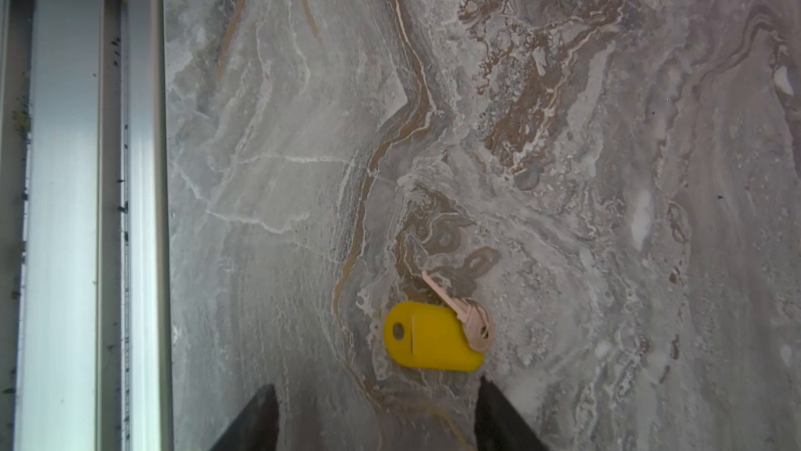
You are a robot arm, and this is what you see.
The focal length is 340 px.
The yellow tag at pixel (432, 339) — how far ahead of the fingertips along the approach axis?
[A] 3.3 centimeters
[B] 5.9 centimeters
[A] 3.3 centimeters
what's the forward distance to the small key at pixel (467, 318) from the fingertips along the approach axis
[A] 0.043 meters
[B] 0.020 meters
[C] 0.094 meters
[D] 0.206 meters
[A] 0.043 meters
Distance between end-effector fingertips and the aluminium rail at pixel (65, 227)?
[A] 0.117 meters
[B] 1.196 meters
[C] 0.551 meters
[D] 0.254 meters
[A] 0.117 meters
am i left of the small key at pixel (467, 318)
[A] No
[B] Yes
[B] Yes
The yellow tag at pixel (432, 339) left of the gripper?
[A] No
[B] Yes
[A] No
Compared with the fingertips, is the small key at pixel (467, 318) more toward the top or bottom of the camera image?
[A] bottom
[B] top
[B] top
